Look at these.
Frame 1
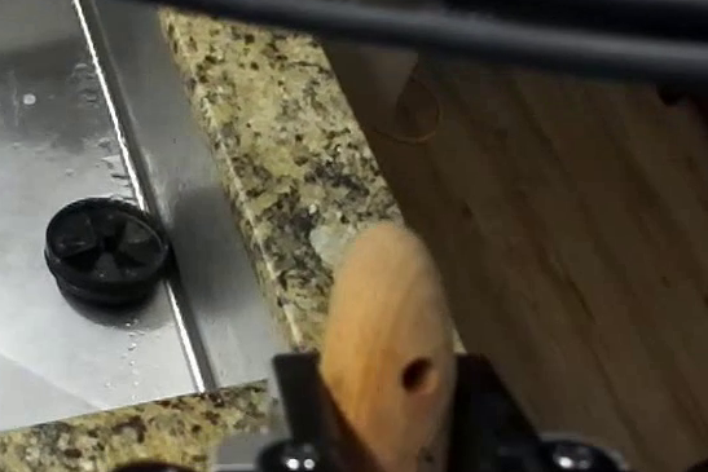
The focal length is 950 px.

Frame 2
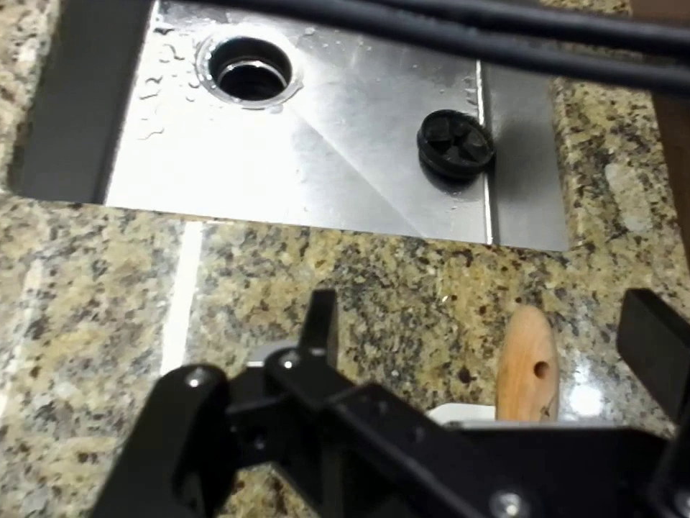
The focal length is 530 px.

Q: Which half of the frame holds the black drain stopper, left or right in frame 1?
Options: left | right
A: left
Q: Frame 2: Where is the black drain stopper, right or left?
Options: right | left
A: right
